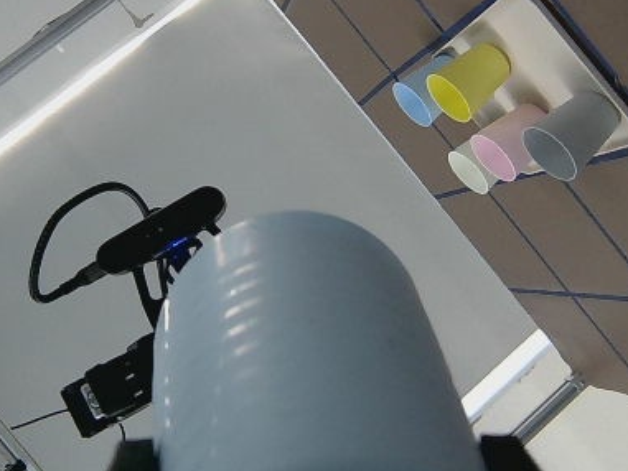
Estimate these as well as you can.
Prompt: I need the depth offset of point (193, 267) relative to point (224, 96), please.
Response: -2.52m

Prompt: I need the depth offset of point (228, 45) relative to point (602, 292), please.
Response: 1.47m

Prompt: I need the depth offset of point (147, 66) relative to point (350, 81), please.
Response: 1.16m

